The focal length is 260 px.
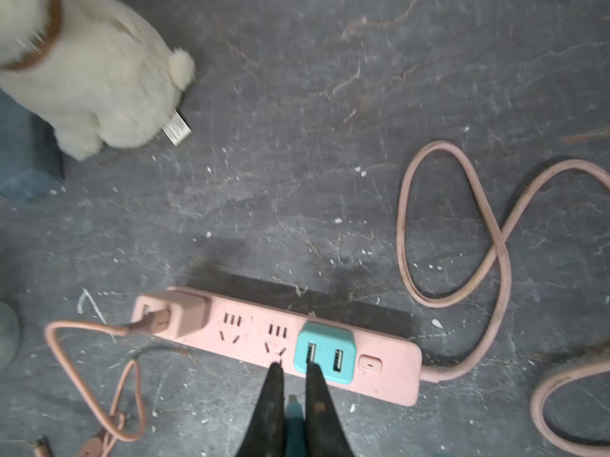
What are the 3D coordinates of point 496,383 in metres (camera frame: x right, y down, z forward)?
(0.161, 0.121, 0.218)

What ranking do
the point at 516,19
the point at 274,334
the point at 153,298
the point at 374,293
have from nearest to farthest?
the point at 153,298
the point at 274,334
the point at 374,293
the point at 516,19

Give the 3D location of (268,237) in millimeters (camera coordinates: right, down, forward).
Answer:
(-38, 8, 261)

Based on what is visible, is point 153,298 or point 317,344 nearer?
point 317,344

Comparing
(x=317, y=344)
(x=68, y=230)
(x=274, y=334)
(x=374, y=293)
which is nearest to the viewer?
(x=317, y=344)

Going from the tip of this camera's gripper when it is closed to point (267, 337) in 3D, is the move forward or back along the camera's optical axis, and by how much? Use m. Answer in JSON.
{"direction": "forward", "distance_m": 0.123}

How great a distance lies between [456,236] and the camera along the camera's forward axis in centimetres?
24.0

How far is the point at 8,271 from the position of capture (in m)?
0.293

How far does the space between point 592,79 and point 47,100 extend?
49.9 cm

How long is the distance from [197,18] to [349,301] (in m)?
0.361

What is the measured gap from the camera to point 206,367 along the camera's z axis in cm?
24.8

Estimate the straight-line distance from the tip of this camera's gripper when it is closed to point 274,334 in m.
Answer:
0.130

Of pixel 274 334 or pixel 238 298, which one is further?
pixel 238 298

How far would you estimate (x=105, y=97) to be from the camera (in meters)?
0.228

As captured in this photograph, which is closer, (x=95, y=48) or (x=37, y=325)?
(x=95, y=48)

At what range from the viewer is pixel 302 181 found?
26.6cm

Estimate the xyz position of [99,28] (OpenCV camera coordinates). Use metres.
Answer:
(-0.168, -0.152, 0.205)

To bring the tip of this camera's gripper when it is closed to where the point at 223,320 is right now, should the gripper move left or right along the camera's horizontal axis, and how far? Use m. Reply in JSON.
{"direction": "left", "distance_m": 0.071}

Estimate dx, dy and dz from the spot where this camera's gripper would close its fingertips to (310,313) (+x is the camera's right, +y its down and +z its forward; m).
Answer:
(0.006, 0.025, 0.149)

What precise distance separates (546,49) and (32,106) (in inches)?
19.38

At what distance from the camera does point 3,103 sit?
29.1 centimetres

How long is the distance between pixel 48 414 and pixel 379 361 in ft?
1.123

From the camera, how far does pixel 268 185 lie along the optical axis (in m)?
0.270

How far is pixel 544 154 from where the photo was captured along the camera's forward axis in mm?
243

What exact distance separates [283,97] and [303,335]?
23.2 cm

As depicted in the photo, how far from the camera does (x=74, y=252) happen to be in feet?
0.938

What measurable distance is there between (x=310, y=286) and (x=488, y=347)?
0.157 metres
